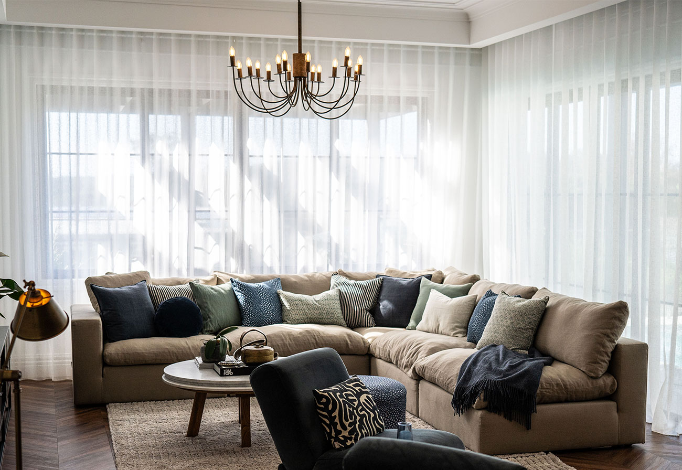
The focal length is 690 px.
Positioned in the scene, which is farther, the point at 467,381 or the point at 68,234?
the point at 68,234

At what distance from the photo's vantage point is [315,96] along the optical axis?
15.0 feet

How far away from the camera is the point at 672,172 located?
436cm

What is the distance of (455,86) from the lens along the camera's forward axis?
644 centimetres

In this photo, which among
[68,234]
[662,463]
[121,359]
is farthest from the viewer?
[68,234]

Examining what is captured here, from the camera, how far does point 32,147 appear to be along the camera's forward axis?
18.2ft

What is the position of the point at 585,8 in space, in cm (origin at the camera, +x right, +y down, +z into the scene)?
(170, -157, 479)

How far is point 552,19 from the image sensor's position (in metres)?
5.13

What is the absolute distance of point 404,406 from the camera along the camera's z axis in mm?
3727

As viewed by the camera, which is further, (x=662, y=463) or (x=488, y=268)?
(x=488, y=268)

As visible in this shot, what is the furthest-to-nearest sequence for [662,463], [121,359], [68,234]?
[68,234] > [121,359] > [662,463]

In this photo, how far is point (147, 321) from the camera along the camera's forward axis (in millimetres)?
4992

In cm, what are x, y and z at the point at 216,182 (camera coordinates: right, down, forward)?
(-108, -45, 596)

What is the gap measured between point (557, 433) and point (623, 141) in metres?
2.11

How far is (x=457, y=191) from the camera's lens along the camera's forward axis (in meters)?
6.47

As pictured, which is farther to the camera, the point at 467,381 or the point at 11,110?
the point at 11,110

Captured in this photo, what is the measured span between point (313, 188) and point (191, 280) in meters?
1.40

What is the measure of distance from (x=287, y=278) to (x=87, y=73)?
2336mm

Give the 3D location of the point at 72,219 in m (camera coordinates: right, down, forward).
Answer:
(-2.20, -0.13, 5.64)

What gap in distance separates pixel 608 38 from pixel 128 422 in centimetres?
417

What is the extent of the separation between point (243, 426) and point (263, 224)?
2.48m

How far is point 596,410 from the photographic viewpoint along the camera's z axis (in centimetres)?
387

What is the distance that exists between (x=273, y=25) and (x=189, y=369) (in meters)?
3.08
